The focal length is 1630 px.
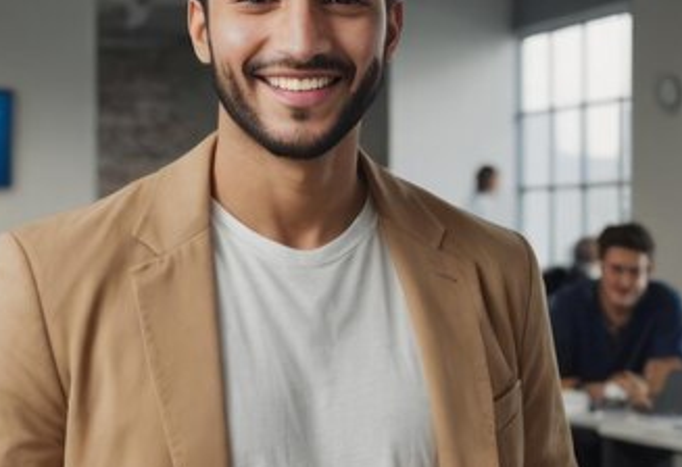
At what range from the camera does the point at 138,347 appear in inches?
61.4

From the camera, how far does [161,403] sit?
5.04ft

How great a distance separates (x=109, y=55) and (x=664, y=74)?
23.0ft

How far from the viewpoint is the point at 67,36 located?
12.4 m

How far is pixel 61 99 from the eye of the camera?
12.4 metres

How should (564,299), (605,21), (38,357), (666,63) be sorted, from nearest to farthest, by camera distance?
(38,357) < (564,299) < (666,63) < (605,21)

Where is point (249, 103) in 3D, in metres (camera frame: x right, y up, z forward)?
(-0.09, 0.12, 1.54)

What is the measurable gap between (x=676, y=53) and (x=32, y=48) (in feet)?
16.5

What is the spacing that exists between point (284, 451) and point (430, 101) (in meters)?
12.1

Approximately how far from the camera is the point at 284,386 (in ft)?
5.24

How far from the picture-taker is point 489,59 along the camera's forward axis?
1382 cm

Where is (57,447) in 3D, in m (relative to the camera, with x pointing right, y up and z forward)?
(-0.27, -0.20, 1.55)

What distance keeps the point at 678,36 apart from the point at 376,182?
8.56 m

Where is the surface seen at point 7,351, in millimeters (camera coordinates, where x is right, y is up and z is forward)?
(-313, -110, 1533)

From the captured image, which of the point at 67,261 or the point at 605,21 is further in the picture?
the point at 605,21

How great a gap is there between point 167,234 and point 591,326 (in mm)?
5300

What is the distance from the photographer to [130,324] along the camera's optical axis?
1563 millimetres

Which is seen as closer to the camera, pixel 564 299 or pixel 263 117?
pixel 263 117

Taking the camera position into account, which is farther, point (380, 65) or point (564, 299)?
point (564, 299)

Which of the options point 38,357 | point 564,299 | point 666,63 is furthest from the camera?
point 666,63

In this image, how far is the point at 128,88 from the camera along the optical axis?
15.7 metres

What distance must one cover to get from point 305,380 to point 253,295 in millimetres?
101

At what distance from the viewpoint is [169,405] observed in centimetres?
153
